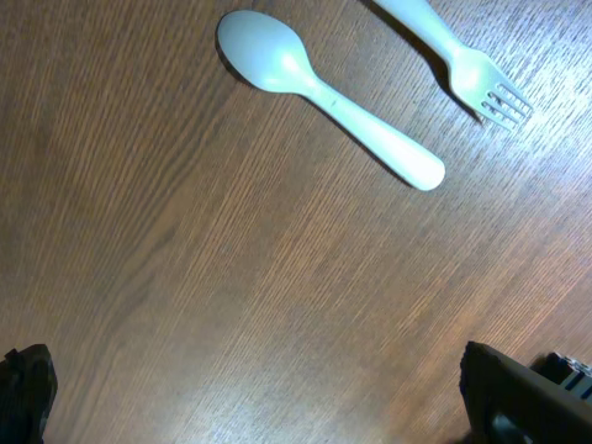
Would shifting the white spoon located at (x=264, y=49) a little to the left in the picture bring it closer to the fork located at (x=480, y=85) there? no
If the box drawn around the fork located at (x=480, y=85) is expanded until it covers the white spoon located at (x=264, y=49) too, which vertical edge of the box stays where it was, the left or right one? right
